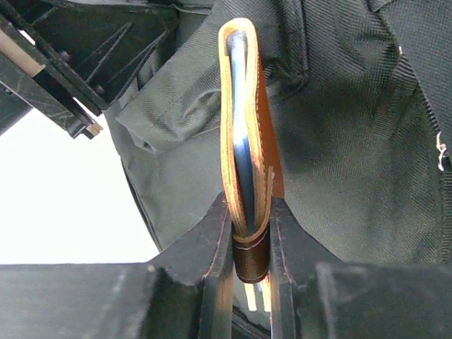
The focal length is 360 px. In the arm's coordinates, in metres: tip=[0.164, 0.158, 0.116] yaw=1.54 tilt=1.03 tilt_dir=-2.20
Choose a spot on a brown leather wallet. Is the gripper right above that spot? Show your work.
Brown leather wallet: at (251, 246)
Going straight down, the gripper lands at: (348, 173)
Offset right in the picture ≈ 0.028 m, ignoring height (the point only appears left of the landing spot because of the viewpoint)
Offset up in the picture ≈ 0.003 m
Picture right, in the arm's axes = (cos(yaw), sin(yaw)) = (cos(1.54), sin(1.54)) = (0.031, 1.000)
Picture up, in the arm's axes = (-sin(yaw), cos(yaw)) = (-1.000, 0.031)
Move = offset right * picture right + offset up * picture up = 0.028 * (0.031, 1.000) + 0.003 * (-1.000, 0.031) = (-0.002, 0.028) m
New position = tip + move = (0.164, 0.158) + (-0.002, 0.028) = (0.162, 0.186) m
Distance to move = sqrt((-0.002)^2 + 0.028^2) = 0.028 m
Lined up (within 0.02 m)? 0.028 >= 0.02, so no
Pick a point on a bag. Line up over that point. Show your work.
Bag: at (385, 35)
Going straight down, the gripper lands at: (348, 173)
Offset right in the picture ≈ 0.016 m
Offset up in the picture ≈ 0.067 m
Picture right, in the arm's axes = (cos(yaw), sin(yaw)) = (cos(1.54), sin(1.54)) = (0.031, 1.000)
Picture up, in the arm's axes = (-sin(yaw), cos(yaw)) = (-1.000, 0.031)
Move = offset right * picture right + offset up * picture up = 0.016 * (0.031, 1.000) + 0.067 * (-1.000, 0.031) = (-0.067, 0.018) m
New position = tip + move = (0.164, 0.158) + (-0.067, 0.018) = (0.097, 0.176) m
Distance to move = sqrt((-0.067)^2 + 0.018^2) = 0.069 m
Already lined up (within 0.02 m)? 0.069 >= 0.02, so no
